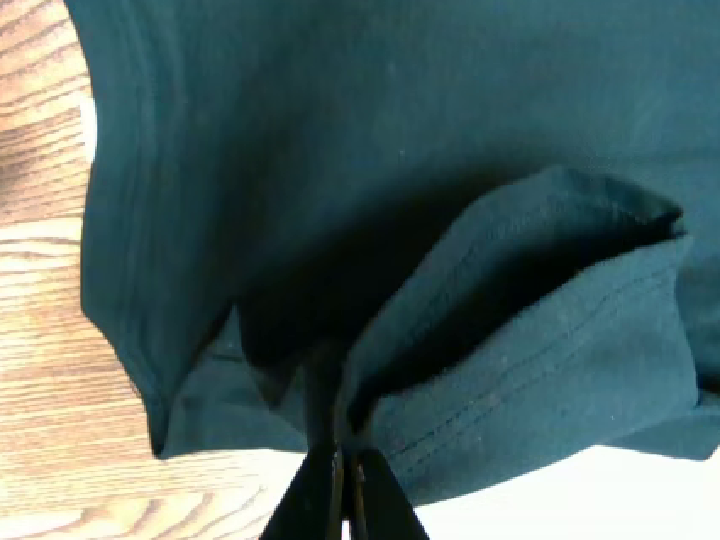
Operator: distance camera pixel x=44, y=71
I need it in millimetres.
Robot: 225 mm.
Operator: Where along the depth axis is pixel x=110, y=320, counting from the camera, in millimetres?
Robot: 259 mm.
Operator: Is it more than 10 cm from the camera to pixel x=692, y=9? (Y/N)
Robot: Y.
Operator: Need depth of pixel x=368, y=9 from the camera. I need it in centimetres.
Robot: 22 cm.
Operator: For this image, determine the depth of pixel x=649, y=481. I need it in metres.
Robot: 0.30 m.
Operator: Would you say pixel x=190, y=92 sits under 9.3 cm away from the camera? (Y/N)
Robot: N.
